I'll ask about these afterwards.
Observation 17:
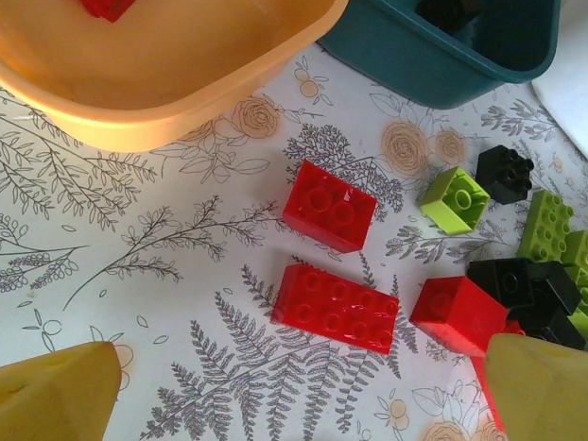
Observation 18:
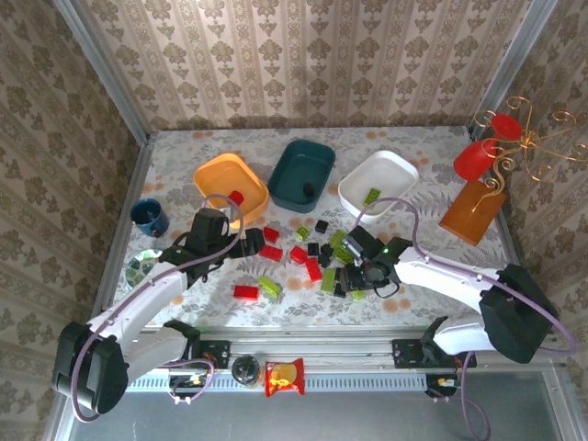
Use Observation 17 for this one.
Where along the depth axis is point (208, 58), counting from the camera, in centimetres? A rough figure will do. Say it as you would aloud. twenty-one centimetres
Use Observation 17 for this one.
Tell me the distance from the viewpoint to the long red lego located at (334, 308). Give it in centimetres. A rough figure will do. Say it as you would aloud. nineteen centimetres
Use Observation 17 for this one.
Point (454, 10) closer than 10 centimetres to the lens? no
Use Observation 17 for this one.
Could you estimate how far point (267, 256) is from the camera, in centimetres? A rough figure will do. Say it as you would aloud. twenty centimetres
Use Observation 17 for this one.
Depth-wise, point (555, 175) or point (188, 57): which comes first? point (188, 57)
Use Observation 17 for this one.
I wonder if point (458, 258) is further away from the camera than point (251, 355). yes
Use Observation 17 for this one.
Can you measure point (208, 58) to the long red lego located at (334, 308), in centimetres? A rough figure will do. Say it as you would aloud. fifteen centimetres
